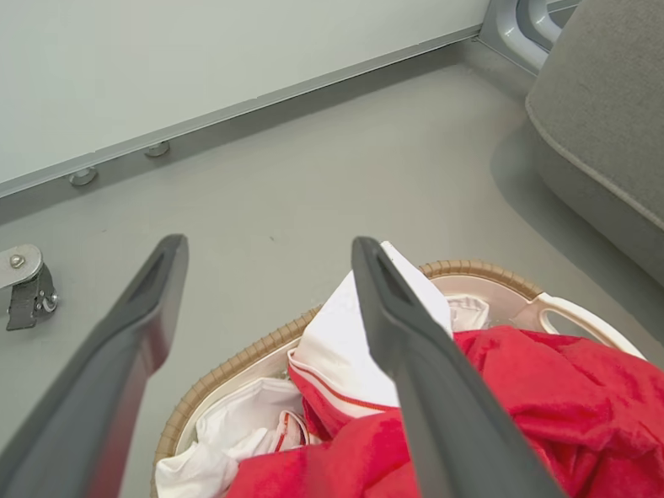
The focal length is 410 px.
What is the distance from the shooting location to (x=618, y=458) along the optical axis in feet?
0.80

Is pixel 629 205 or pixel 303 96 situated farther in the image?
pixel 303 96

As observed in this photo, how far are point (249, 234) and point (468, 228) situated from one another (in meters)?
0.26

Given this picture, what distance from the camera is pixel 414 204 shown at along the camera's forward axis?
54.8cm

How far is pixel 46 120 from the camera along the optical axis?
39.1 cm

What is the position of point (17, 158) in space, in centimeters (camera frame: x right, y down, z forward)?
(-35.0, -10.0, 40.3)

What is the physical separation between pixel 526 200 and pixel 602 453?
0.38m

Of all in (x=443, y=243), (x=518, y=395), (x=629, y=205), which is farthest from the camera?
(x=443, y=243)

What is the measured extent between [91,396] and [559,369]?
10.52 inches

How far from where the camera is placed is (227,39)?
446mm

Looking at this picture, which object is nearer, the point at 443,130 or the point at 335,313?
the point at 335,313

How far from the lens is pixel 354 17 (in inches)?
20.55

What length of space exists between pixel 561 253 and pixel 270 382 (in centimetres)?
39.2

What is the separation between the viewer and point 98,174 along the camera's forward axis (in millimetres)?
535

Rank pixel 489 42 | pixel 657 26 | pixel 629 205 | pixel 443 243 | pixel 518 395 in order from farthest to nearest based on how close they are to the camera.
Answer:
pixel 489 42 → pixel 443 243 → pixel 629 205 → pixel 657 26 → pixel 518 395

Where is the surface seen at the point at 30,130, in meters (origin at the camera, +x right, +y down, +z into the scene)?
(-0.322, -0.128, 0.389)

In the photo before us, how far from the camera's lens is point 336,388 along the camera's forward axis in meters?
0.27

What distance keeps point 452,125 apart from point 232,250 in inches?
14.82

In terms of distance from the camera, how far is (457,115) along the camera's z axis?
2.130 ft

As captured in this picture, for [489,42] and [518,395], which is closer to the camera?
[518,395]

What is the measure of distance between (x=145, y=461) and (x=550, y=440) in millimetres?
315

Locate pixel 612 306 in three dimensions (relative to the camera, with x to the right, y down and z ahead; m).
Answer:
(0.296, 0.060, 0.496)

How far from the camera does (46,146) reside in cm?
41.2
